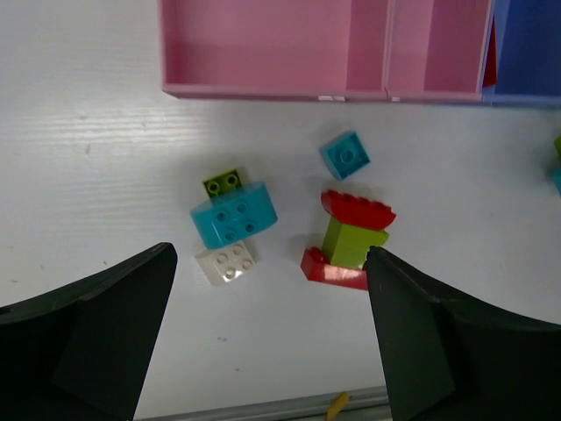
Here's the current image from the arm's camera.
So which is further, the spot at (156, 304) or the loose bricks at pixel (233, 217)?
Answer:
loose bricks at pixel (233, 217)
